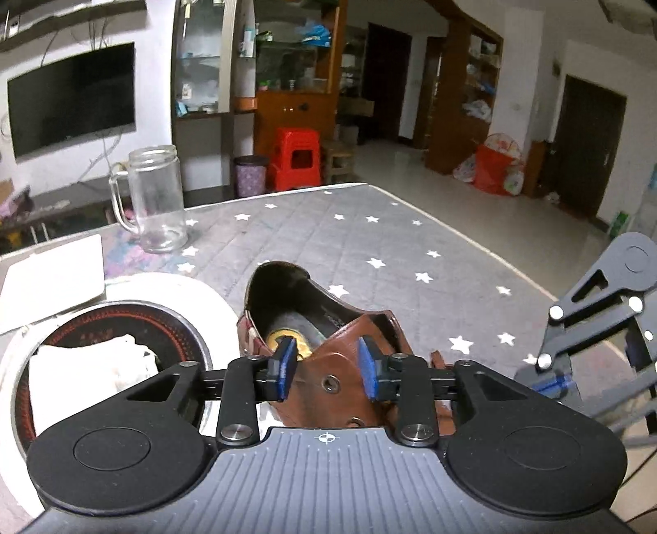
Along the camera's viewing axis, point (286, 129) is 2.1 m out.
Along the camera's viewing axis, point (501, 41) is 2.6 m out.
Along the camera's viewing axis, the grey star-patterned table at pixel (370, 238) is 0.5 m out.
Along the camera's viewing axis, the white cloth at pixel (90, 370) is 0.2 m out.
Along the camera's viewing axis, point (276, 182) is 2.1 m out.
